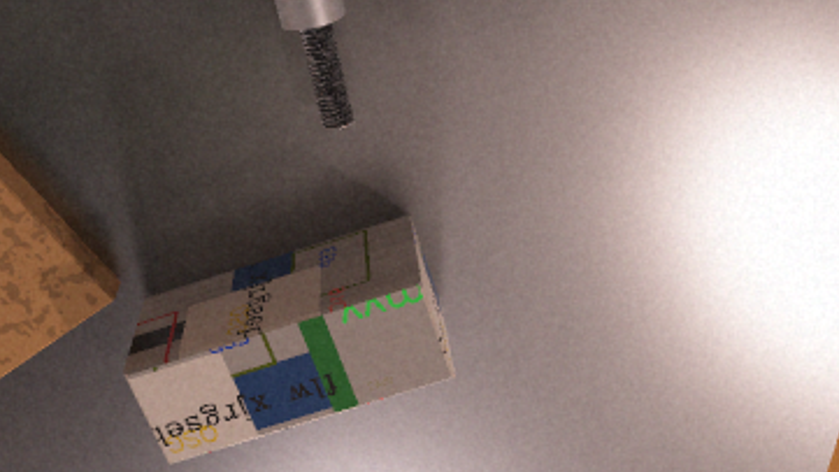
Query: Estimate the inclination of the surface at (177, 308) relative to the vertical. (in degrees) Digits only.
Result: 0
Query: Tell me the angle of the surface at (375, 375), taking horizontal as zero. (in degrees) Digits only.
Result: 0
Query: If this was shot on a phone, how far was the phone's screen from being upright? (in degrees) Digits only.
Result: 63
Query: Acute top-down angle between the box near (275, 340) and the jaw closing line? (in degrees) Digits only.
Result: 19
